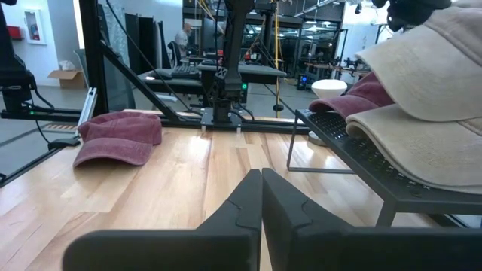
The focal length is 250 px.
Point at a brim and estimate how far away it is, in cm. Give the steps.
Location: (429, 75)
Edge pixels: (401, 107), (451, 43)
Size in the image = √((451 − 401)² + (107 − 43)²) = 81 px
Real size ≈ 9.2 cm
Depth = focal length × real size / size in the image = 250 × 9.2 / 81 = 28.4 cm
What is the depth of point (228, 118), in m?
0.770
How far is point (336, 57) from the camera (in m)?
4.535
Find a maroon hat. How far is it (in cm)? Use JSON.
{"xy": [121, 135], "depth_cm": 52.6}
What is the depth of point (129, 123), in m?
0.552
